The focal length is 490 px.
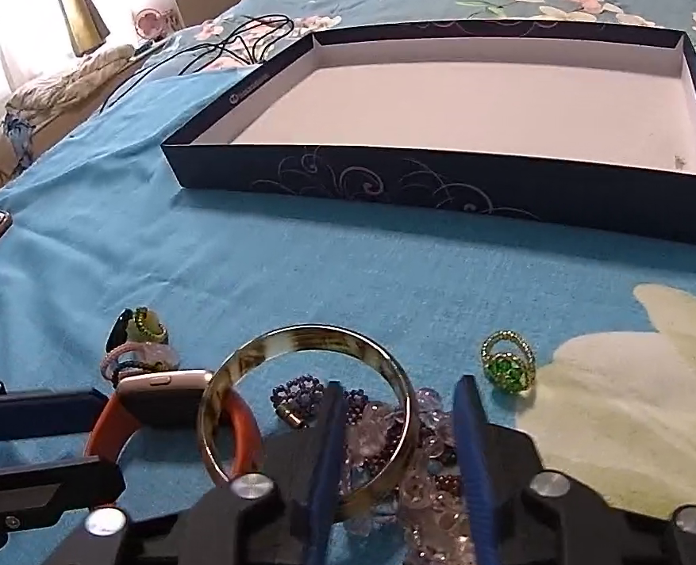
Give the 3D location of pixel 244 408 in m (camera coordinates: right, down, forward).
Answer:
(-0.032, 0.038, 0.144)

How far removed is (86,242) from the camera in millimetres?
285

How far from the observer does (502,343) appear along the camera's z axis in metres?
0.155

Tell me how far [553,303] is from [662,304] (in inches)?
1.59

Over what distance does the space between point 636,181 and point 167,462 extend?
197mm

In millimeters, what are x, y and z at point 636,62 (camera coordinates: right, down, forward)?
(191, -149, 262)

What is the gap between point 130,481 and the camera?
0.505 ft

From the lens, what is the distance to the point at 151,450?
0.530 feet

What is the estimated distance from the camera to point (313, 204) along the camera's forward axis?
0.798ft

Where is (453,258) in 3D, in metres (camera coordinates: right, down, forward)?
(0.042, -0.009, 0.189)

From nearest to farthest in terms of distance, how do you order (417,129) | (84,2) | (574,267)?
(574,267)
(417,129)
(84,2)

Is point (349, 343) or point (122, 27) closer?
point (349, 343)

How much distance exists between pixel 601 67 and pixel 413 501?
0.303 m

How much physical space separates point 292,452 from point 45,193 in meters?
0.406

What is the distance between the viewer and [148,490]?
0.492 feet

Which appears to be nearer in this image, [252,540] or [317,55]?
[252,540]

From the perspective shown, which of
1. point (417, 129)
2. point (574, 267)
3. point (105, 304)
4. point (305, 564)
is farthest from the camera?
point (417, 129)

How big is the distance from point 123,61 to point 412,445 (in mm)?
2492

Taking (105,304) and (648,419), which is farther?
(105,304)

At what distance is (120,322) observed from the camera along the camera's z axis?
0.198 m

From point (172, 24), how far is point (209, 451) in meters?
2.728

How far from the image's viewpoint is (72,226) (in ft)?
1.017

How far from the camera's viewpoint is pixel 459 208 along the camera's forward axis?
0.677 ft
